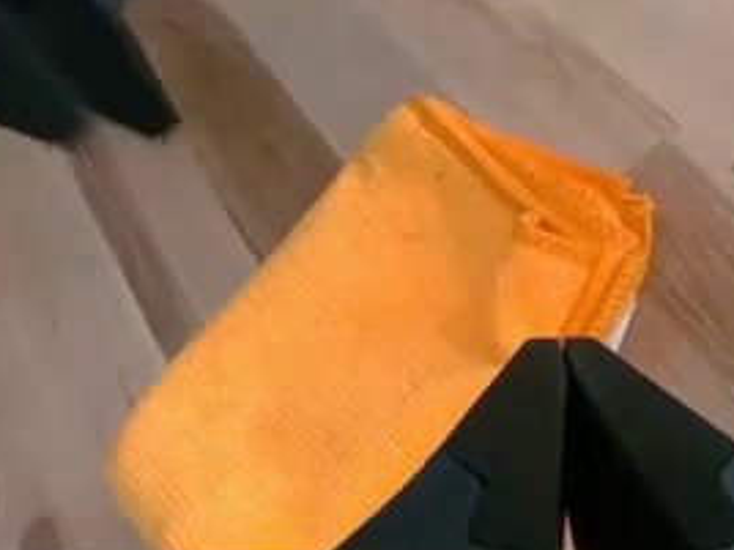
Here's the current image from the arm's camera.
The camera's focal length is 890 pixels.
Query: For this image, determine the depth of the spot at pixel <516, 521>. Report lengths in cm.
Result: The spot at pixel <516, 521> sits about 6.3 cm away.
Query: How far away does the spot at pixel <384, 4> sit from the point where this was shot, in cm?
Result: I'd estimate 33.7 cm.
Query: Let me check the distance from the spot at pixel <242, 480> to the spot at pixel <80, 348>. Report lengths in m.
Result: It's about 0.092 m.
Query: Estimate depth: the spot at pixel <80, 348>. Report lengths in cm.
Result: I'd estimate 33.0 cm.
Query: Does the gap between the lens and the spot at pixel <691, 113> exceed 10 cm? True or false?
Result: true
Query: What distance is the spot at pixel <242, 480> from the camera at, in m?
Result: Maybe 0.275 m.
